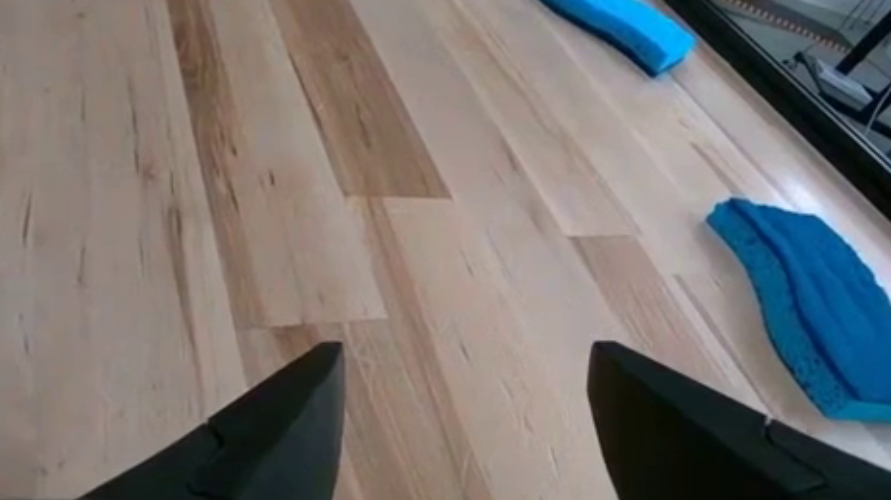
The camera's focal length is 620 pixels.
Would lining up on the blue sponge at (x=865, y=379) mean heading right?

Yes

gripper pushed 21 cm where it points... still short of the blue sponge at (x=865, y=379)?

No

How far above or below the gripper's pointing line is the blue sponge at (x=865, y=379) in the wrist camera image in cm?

Down 6.3 cm

